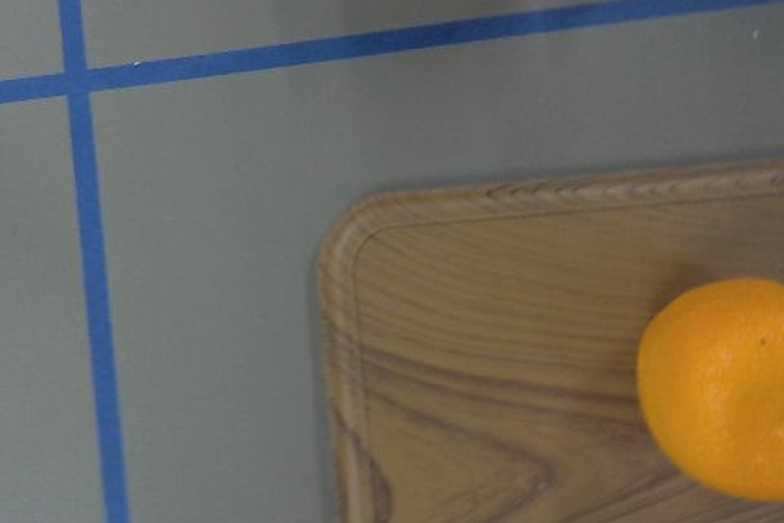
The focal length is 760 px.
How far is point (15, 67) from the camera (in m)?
0.33
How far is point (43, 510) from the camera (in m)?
0.32
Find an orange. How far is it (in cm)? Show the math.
Pixel: (726, 355)
Edges: (726, 281), (726, 492)
Size in pixels = 492 − 281 = 211 px
True size ≈ 7.3 cm
Distance = focal length × true size ÷ size in pixels = 760 × 7.3 ÷ 211 = 26.3 cm
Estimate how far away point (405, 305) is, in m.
0.31
